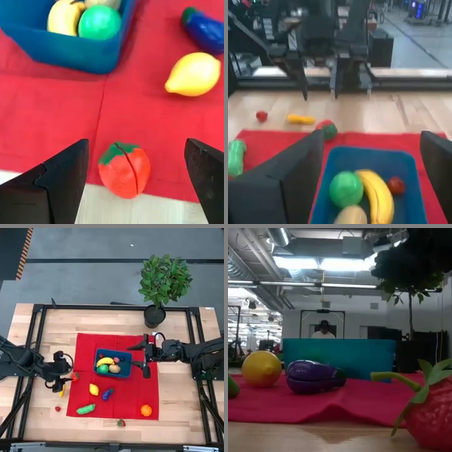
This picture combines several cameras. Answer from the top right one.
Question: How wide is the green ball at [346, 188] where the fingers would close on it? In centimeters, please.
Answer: 4.8

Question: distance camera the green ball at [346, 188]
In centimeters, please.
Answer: 27.1

